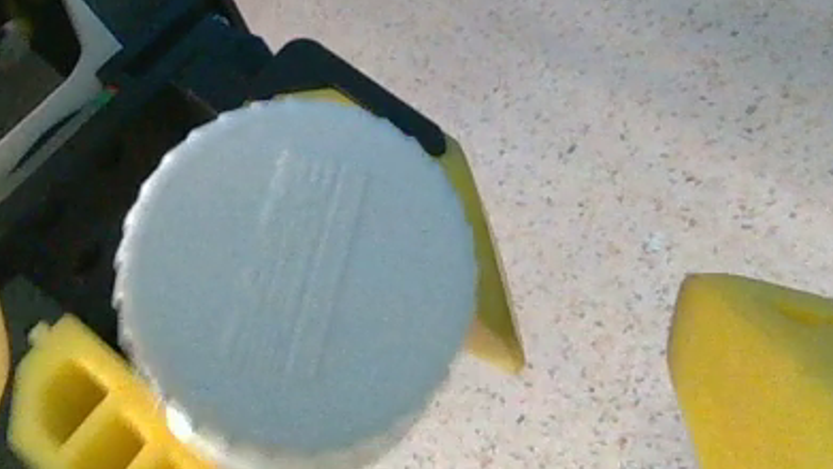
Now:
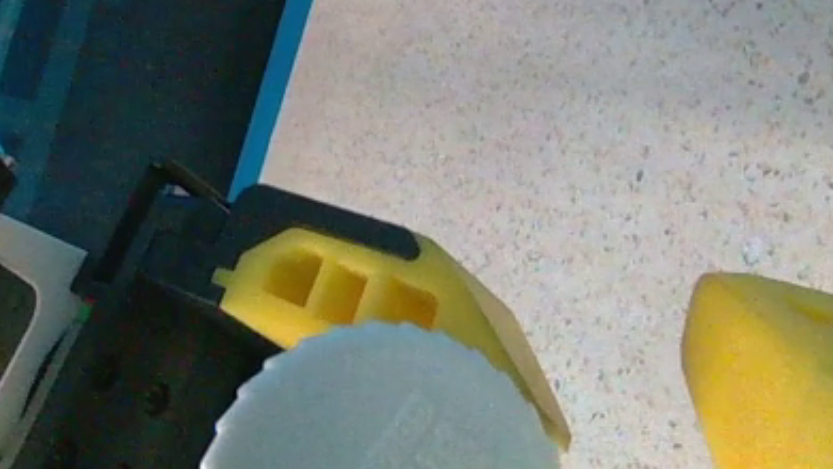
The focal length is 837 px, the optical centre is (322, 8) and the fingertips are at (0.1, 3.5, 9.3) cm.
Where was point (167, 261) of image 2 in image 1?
[201, 78]
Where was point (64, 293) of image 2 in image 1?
[93, 73]
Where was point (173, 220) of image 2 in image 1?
[215, 44]
